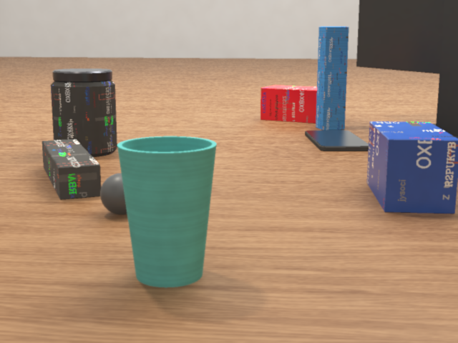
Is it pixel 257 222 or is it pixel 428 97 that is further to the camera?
pixel 428 97

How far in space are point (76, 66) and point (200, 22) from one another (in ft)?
4.090

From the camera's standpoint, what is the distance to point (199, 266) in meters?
0.456

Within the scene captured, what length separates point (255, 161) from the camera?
879 millimetres

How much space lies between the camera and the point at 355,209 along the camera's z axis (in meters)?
0.646

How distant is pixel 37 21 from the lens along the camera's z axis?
436.6 cm

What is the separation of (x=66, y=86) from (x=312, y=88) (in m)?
0.543

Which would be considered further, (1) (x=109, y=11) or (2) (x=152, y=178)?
(1) (x=109, y=11)

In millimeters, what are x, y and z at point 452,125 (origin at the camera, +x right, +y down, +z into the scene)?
(360, -74, 1045)

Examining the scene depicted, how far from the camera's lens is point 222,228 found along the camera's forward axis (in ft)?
1.907

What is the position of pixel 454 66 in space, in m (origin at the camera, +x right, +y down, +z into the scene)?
(0.358, -0.166, 1.030)

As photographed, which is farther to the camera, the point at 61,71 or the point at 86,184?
the point at 61,71

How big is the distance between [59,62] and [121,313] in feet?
11.274

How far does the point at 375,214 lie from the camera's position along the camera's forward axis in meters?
0.629

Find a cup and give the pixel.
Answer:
(167, 206)

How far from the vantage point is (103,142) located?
35.63 inches

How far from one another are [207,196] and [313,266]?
103mm

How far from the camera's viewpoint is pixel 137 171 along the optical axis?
1.394 feet
